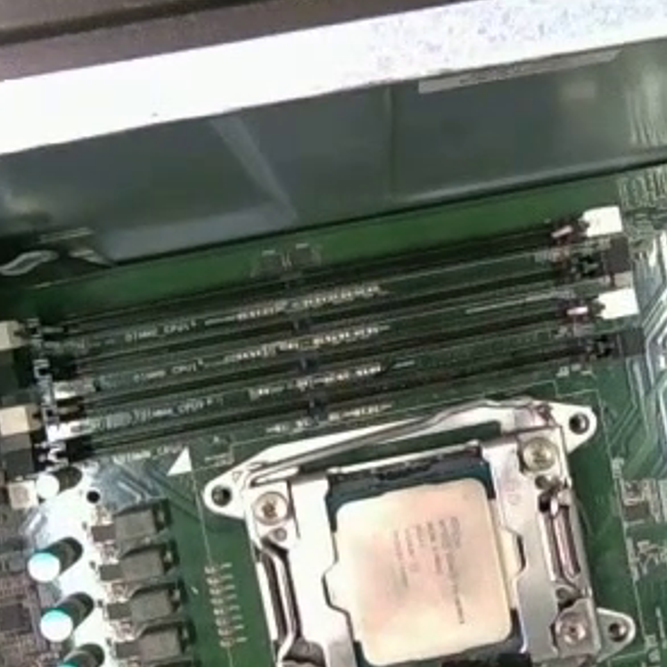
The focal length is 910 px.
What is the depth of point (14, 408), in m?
0.212
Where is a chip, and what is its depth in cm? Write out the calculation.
Pixel: (420, 579)
Opposite edges: (330, 595), (503, 552)
Size in the image = √((503 - 330)² + (595 - 552)²) = 178 px
True size ≈ 4.5 cm
Distance from the camera = focal length × true size / size in the image = 910 × 4.5 / 178 = 23.0 cm
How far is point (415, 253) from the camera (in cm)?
23.3
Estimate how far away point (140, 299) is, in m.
0.230
